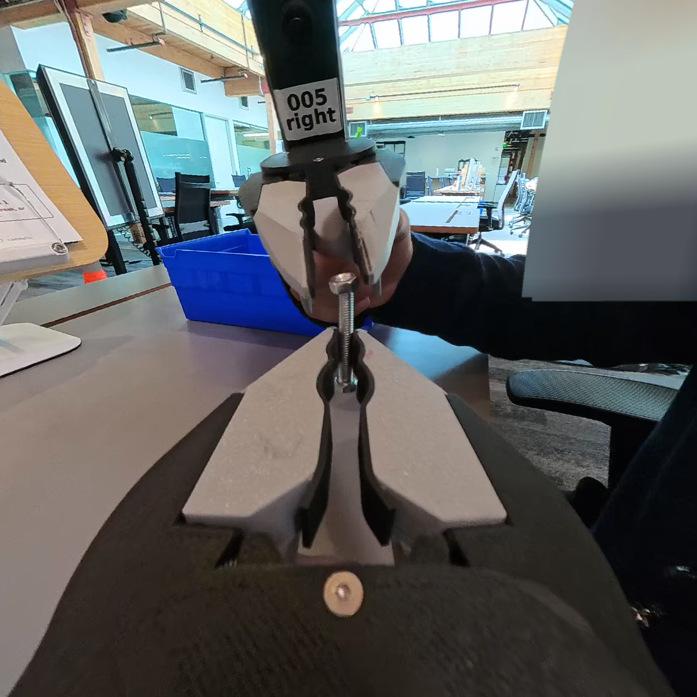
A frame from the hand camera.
Quick sanity check: the spot at (58, 487) more than 18 inches out from the camera? Reply YES or NO.
NO.
Which is closer: the blue bin at (225, 283), the grey table at (79, 416)?
grey table
Is the separation between the spot at (410, 586) and the camera under 1.3 inches? Reply YES or NO.
NO.
I'd like the distance from the camera to the nut at (346, 381). I need it in inches.
5.3
What depth would a depth sensor at the camera report for the spot at (536, 524)? I need it in inches.
2.4
Compared with the spot at (114, 360), is the spot at (466, 277) closer to the camera? Reply YES or NO.
YES.
What's the 3D distance the nut at (346, 381) to the grey table at (79, 416)? I need it in inches.
11.0
